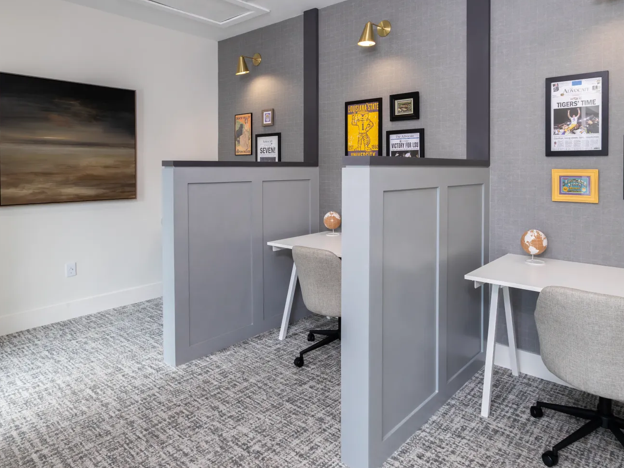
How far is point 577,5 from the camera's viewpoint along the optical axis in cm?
238

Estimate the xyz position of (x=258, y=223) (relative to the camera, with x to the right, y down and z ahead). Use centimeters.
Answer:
(-38, -8, 337)

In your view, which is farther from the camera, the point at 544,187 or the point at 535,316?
the point at 544,187

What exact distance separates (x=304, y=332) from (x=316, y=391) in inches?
36.7

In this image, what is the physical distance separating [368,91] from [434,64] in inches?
23.8

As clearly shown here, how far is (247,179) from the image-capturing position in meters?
3.25

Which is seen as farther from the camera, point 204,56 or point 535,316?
point 204,56

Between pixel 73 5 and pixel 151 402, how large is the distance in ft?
10.5

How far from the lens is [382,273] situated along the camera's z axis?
6.25ft

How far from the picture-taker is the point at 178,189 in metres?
2.85

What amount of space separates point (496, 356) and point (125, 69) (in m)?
3.85

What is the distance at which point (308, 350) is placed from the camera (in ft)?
9.77

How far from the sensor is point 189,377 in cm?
285

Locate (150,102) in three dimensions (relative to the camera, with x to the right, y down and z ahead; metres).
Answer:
(-1.48, -1.22, 4.36)

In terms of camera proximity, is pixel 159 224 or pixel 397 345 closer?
pixel 397 345

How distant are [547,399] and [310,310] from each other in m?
1.44

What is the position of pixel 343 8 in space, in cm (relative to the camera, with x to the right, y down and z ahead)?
(26, -180, 360)

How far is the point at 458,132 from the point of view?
2962mm

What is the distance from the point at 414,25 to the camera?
3.14m

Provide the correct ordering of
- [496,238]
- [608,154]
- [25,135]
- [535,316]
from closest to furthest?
[535,316] → [608,154] → [496,238] → [25,135]

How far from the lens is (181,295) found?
2955mm

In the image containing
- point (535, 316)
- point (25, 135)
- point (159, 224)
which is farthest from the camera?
point (159, 224)

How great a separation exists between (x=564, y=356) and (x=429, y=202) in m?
0.88
